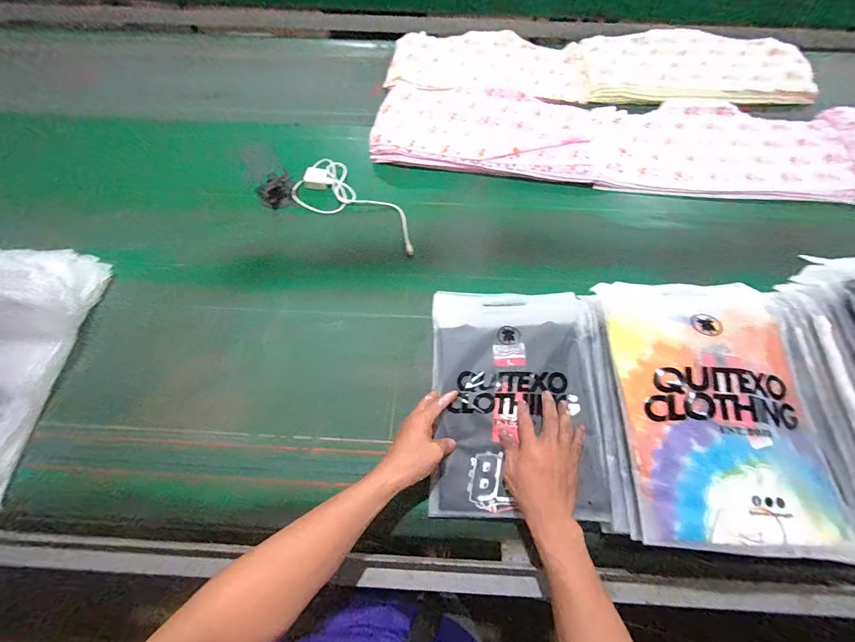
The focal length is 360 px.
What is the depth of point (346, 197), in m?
0.738
